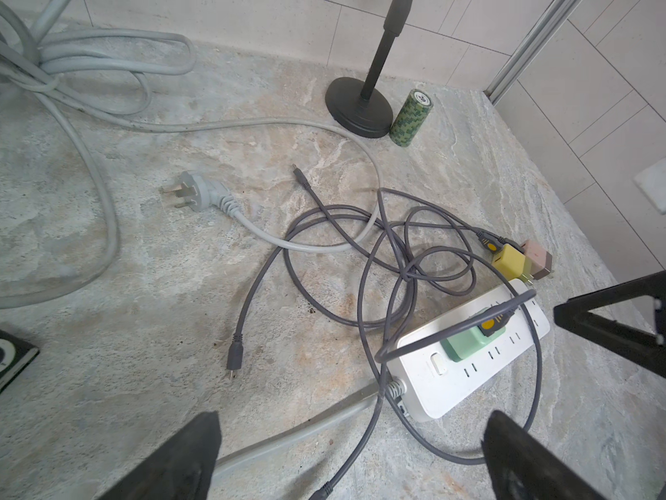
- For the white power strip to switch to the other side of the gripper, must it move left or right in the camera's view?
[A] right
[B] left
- B
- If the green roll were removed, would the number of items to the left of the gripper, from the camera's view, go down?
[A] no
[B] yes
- A
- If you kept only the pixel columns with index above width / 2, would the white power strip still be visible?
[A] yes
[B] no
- A
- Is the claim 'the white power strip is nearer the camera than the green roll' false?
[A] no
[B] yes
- A
